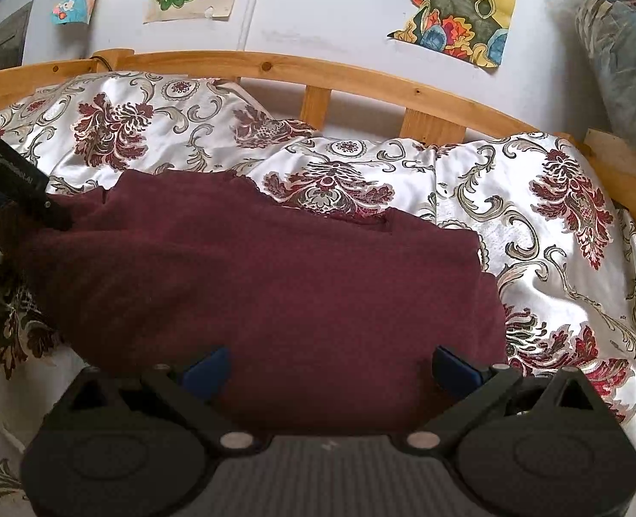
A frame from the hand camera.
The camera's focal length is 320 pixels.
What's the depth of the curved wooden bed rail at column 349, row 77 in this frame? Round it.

Somewhere near 51 cm.

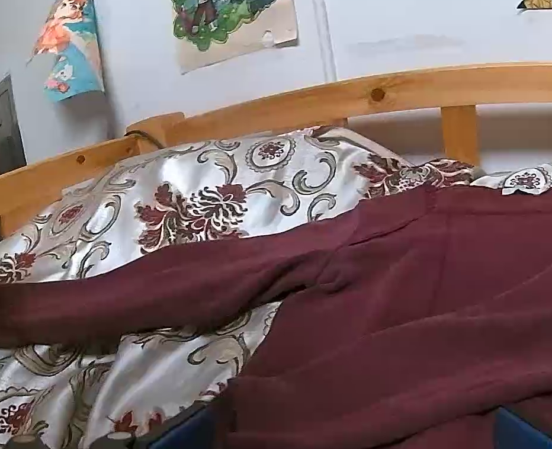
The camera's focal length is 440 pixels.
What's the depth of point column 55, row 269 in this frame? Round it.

Somewhere near 45 cm.

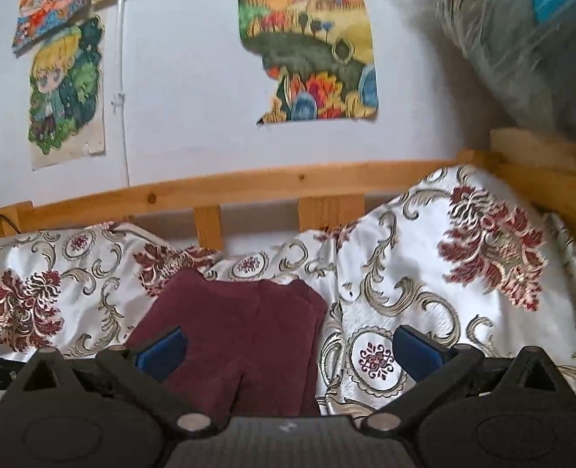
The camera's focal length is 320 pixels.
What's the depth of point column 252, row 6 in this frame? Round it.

Somewhere near 54 cm.

